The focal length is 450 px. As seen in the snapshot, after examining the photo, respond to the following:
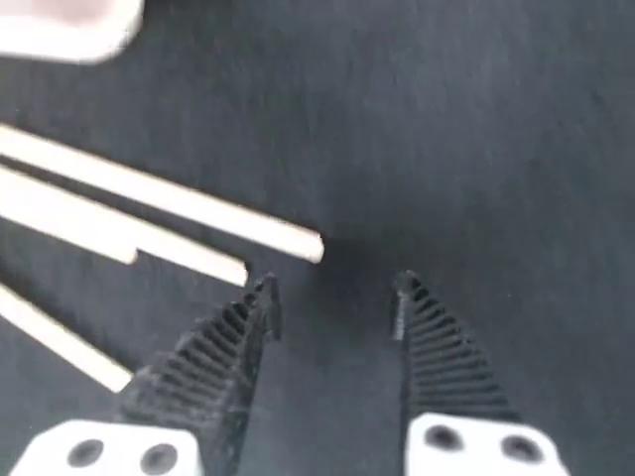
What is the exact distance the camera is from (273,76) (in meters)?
0.14

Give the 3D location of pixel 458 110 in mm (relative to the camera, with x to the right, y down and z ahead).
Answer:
(46, -38, 140)

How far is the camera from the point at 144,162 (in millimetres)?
137

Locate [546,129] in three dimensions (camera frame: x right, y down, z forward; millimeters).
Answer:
(73, -32, 142)

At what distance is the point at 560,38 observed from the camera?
0.14 metres

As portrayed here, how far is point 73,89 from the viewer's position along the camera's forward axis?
5.30 inches

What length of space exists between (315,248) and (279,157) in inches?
1.20

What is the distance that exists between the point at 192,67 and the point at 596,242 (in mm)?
139

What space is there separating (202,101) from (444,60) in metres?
0.07

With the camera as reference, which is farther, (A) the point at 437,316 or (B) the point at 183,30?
(B) the point at 183,30

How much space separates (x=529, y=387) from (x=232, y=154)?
0.406ft

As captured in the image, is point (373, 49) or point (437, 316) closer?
point (437, 316)

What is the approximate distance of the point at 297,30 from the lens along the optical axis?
0.444 feet

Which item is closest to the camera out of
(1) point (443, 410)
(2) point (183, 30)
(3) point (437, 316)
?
(1) point (443, 410)

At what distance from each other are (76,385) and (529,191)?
0.16 meters

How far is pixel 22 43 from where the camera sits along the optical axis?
5.08 inches

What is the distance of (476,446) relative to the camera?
0.07m

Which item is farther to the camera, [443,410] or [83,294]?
[83,294]

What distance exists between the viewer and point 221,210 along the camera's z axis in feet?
0.45

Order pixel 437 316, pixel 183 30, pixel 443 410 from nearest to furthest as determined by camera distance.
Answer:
1. pixel 443 410
2. pixel 437 316
3. pixel 183 30

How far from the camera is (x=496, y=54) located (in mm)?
139

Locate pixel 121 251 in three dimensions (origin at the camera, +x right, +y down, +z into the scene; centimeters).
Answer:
(-5.8, 0.6, 13.7)

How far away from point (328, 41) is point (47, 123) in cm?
8.8
